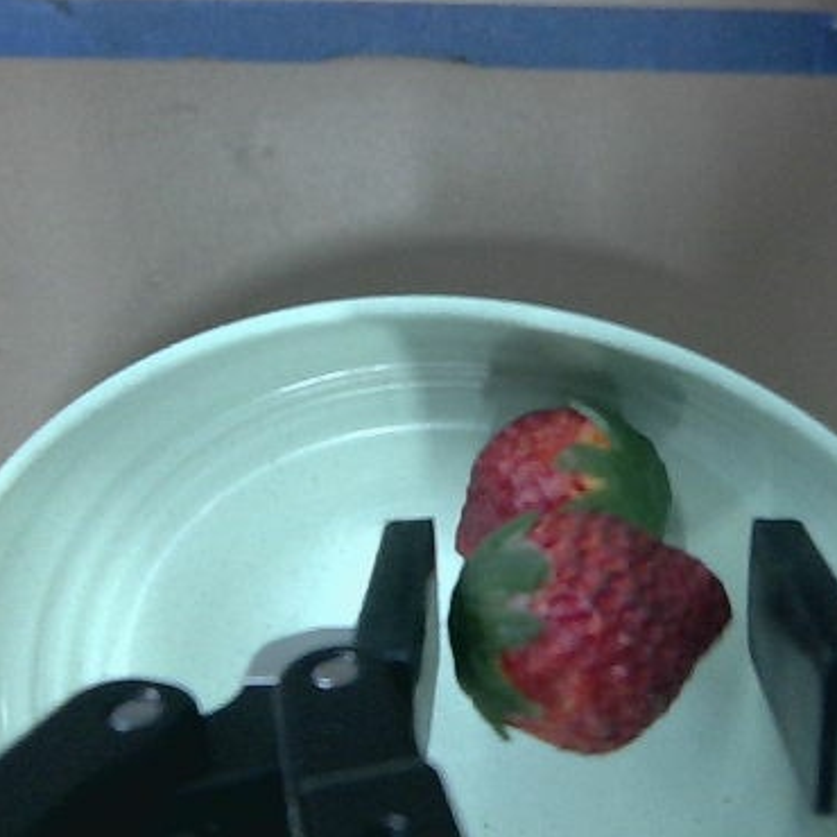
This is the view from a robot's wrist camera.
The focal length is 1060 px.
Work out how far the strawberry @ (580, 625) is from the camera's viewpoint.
Its depth is about 0.138 metres.
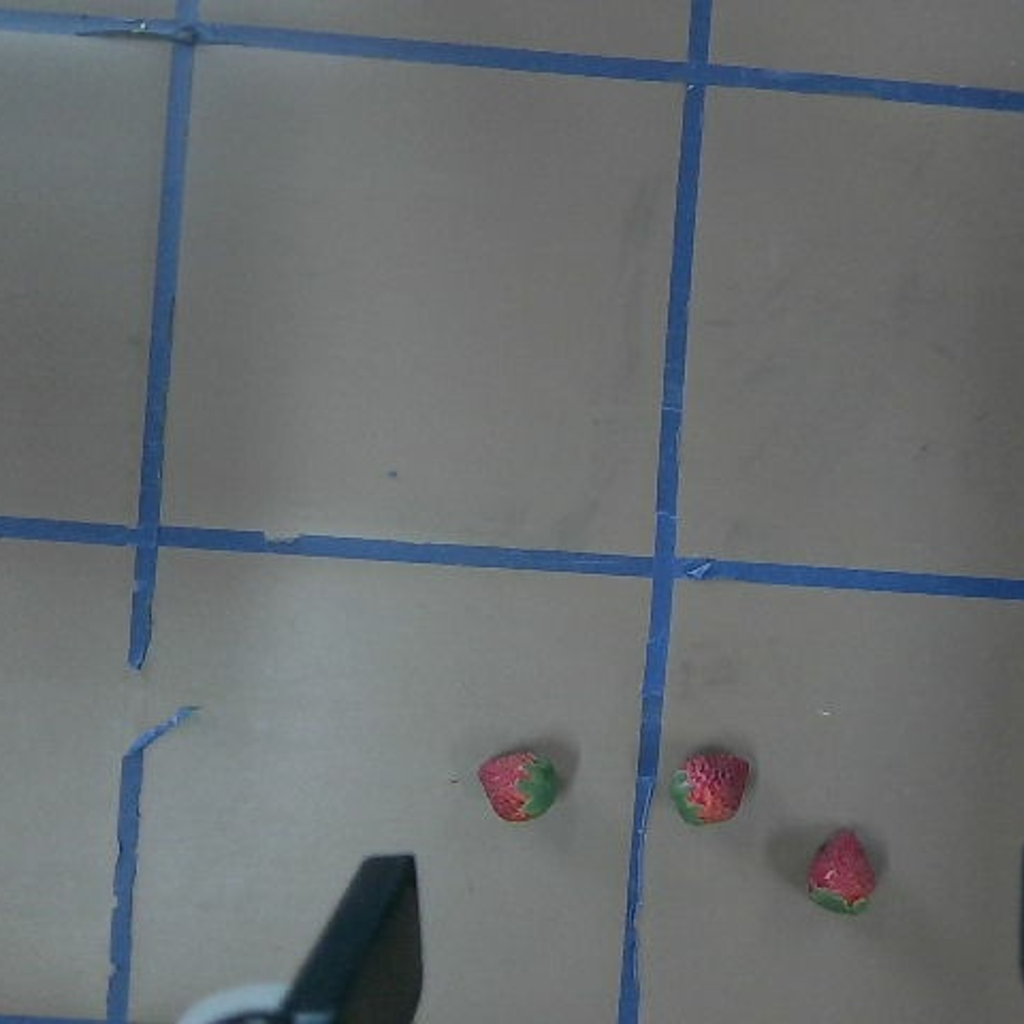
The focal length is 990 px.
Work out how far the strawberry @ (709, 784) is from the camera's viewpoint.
Its depth is about 0.451 metres.
